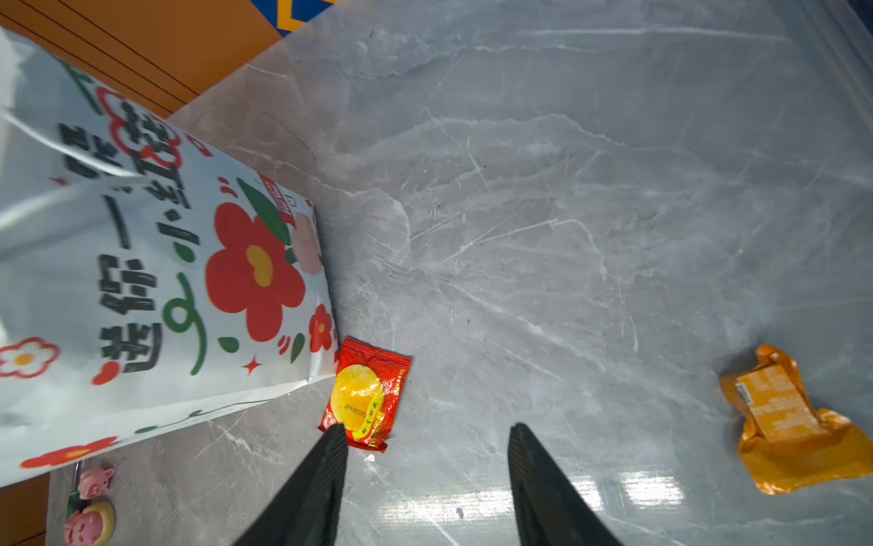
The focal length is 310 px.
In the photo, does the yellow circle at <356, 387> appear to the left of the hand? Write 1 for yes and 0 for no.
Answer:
1
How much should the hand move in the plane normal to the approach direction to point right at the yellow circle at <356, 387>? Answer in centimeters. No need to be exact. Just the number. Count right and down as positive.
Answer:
[-7, 17]
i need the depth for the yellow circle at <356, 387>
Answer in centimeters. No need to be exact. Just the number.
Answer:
33
